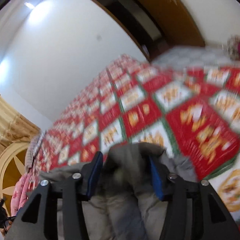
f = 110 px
- How far does the spot at pixel (37,75) lie from the point of view of this shot? Answer in a sentence.
- The photo places the spot at pixel (37,75) at a depth of 62.5 inches.
- please estimate depth for the spot at pixel (163,48)
Answer in a sentence.
- Looking through the camera, the spot at pixel (163,48) is about 85.6 inches away.
- Depth estimate for the spot at pixel (58,186), please. Answer in a sentence.
- Relative to the camera, the spot at pixel (58,186) sits at a depth of 2.5 inches.
- Between the spot at pixel (122,37) and the spot at pixel (100,89), which is at greater depth? Answer in a sentence.
- Of the spot at pixel (122,37) and the spot at pixel (100,89), the one farther from the camera is the spot at pixel (122,37).
- Checking: how far is the spot at pixel (37,75) from the spot at pixel (58,186)? Answer in a sentence.
- The distance separating the spot at pixel (37,75) and the spot at pixel (58,186) is roughly 91.0 inches.
- how far away is the spot at pixel (53,144) from the camera in this shot
Answer in a sentence.
- The spot at pixel (53,144) has a depth from the camera of 26.7 inches.
- Compute the depth of the spot at pixel (92,94) in camera coordinates. Answer in a sentence.
- The distance from the camera to the spot at pixel (92,94) is 28.1 inches.
- I'd like to know the distance between the spot at pixel (100,89) and the spot at pixel (163,48). Answer in a sentence.
- A string stretched from the spot at pixel (100,89) to the spot at pixel (163,48) would measure 96.3 inches.
